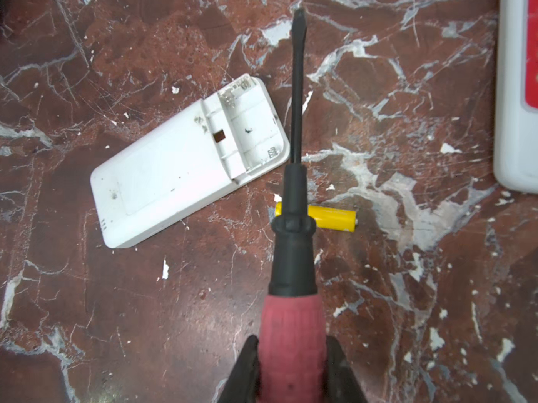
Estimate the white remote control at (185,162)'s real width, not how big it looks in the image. Looks like 2.1 inches.
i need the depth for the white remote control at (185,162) Depth: 5.9 inches.
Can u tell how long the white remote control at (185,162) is That's around 4.9 inches.
